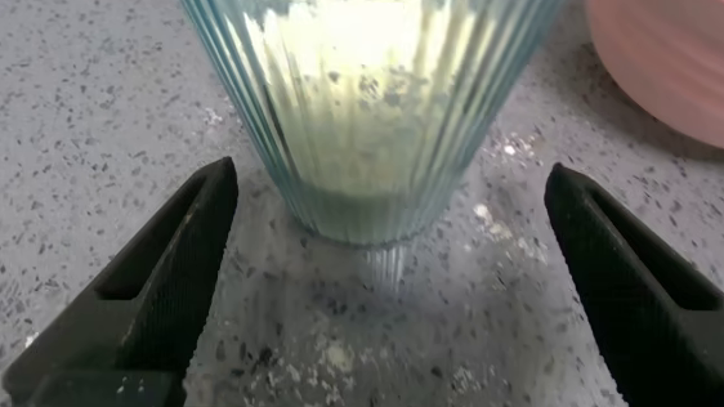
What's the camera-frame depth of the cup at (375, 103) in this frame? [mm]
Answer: Estimated at 78 millimetres.
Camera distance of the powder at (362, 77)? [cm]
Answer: Around 7.2 centimetres.
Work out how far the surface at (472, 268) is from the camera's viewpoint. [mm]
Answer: 147 millimetres, roughly.
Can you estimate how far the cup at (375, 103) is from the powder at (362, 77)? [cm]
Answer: About 0.7 centimetres, straight-line.
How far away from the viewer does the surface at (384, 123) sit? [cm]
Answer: The camera is 8.4 centimetres from the surface at (384, 123).
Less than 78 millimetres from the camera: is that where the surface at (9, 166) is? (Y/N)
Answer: N
